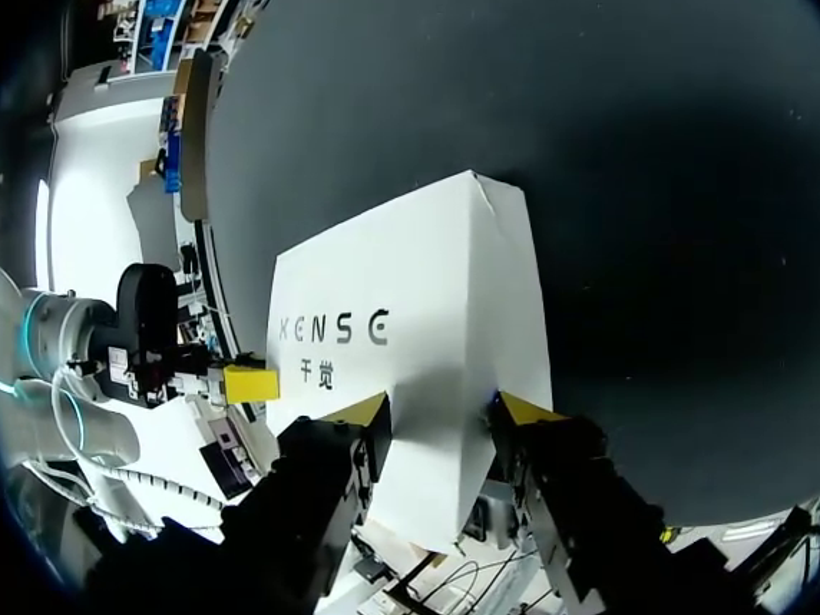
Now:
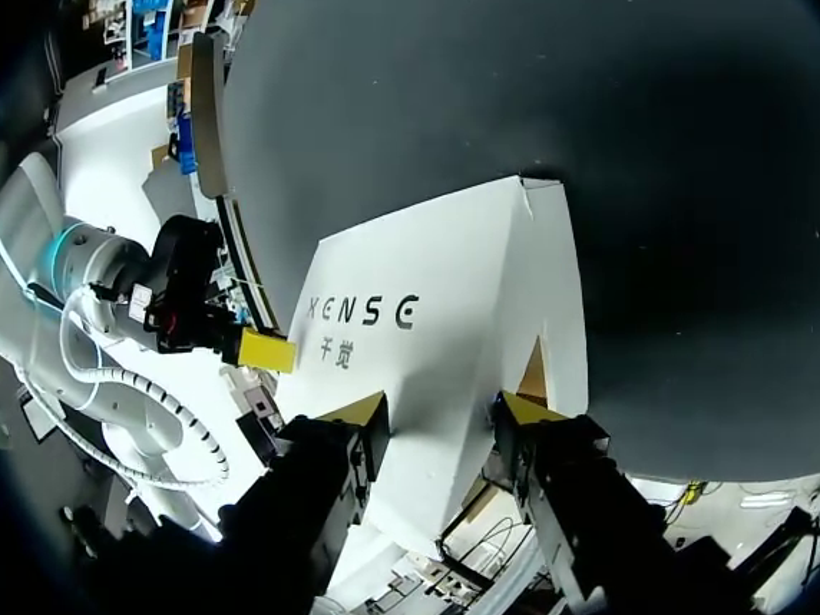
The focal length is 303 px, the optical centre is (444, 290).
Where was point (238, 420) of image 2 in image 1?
[202, 450]
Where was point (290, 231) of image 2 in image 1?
[256, 261]
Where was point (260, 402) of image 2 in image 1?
[224, 433]
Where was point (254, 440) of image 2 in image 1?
[218, 472]
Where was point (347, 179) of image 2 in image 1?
[309, 213]
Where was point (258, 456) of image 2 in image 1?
[222, 489]
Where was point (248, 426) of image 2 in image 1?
[212, 457]
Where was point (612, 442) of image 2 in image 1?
hidden
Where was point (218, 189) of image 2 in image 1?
[198, 214]
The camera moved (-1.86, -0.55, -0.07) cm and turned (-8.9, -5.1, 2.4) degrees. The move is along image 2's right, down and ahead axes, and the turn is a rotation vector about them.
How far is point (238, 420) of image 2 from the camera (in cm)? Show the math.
Same point in image 1: (202, 450)
Lens distortion: too large to triangulate
Depth: about 239.2 cm
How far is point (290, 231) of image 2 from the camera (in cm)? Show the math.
Same point in image 1: (256, 261)
Lens distortion: too large to triangulate
Depth: about 39.2 cm
